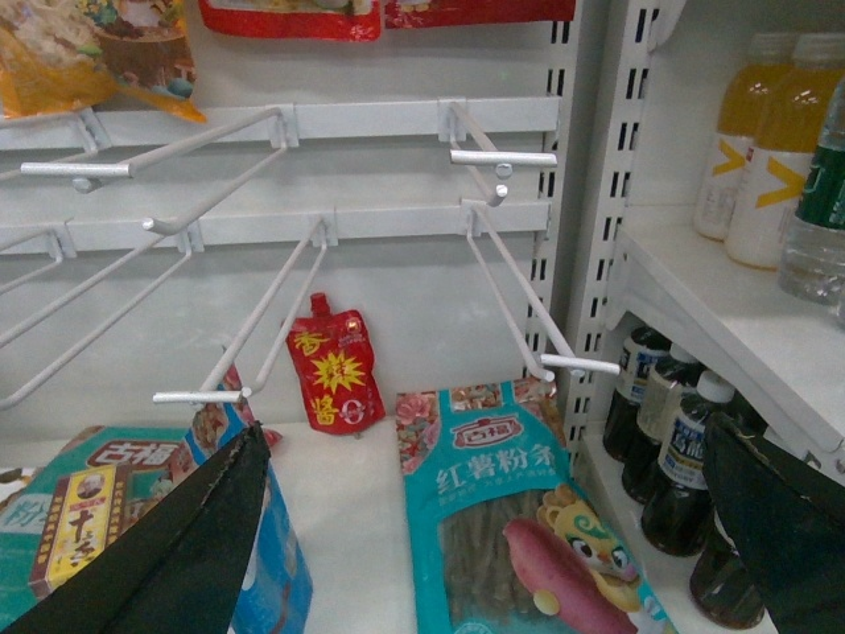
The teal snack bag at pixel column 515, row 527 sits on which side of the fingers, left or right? right
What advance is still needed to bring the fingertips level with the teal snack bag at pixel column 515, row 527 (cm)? The teal snack bag at pixel column 515, row 527: 23.9cm.
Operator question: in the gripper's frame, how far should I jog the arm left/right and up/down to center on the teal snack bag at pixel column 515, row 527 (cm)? Shift 6.4cm to the right and 32.1cm down.
